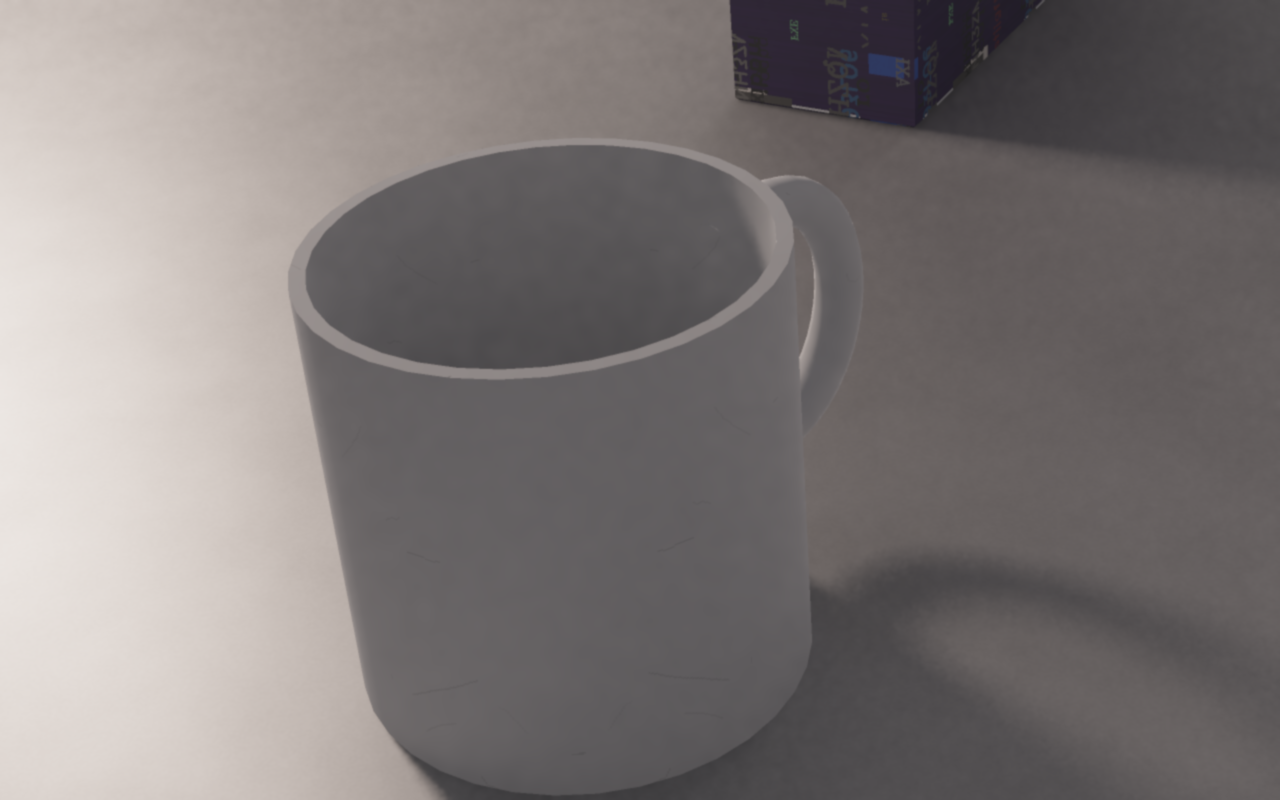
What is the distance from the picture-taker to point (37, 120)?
64.3 centimetres

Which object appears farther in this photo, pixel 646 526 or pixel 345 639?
pixel 345 639

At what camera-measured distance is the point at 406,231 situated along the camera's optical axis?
0.389 metres

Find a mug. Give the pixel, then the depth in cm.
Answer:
[579, 492], 33.2 cm

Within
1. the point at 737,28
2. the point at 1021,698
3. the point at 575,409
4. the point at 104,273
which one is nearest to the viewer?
the point at 575,409

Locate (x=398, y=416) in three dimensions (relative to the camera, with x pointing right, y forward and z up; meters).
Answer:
(-0.039, 0.331, -0.003)

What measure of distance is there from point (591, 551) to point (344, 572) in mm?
61

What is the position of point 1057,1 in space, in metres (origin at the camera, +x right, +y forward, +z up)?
(0.133, 0.659, 0.127)

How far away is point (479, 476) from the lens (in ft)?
1.086

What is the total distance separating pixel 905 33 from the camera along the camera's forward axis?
573 mm

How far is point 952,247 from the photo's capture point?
526 millimetres

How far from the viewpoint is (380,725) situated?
0.386 m

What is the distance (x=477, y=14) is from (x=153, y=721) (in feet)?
1.167

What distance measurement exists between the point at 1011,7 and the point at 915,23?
0.075m

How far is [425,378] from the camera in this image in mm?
324

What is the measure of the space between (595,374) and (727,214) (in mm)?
71

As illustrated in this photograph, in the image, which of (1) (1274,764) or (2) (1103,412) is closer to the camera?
(1) (1274,764)

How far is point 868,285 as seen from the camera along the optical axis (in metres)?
0.513
